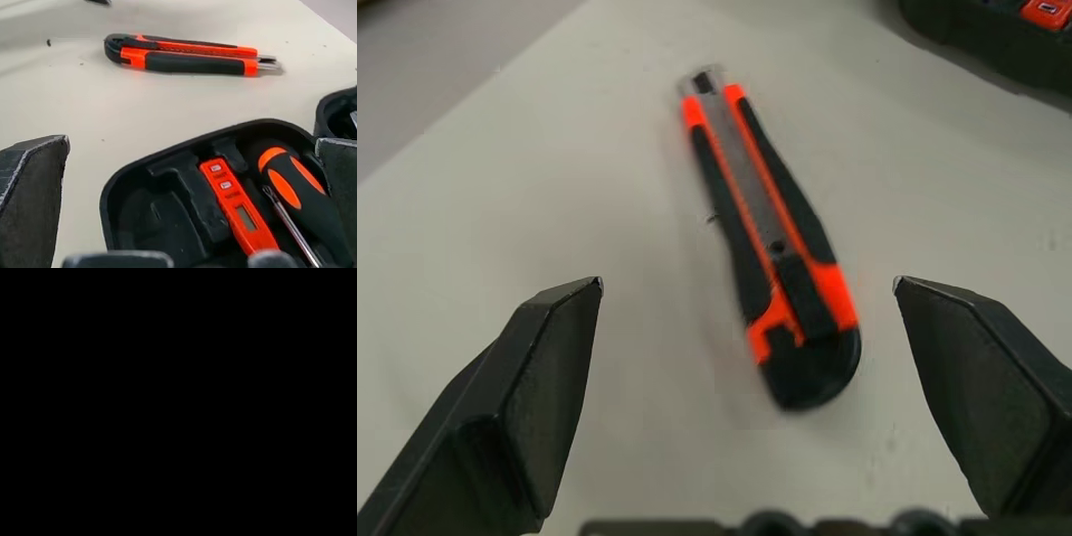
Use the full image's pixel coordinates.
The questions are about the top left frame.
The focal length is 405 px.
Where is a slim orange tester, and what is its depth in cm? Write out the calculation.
Position in the image: (238, 205)
Opposite edges: (225, 214), (251, 199)
Size in pixels = √((251 − 225)² + (214 − 199)²) = 30 px
Physical size ≈ 1.8 cm
Depth = focal length × physical size ÷ size in pixels = 405 × 1.8 ÷ 30 = 24.3 cm
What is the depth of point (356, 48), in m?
0.349
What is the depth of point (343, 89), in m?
0.312
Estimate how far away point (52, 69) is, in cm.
37.2
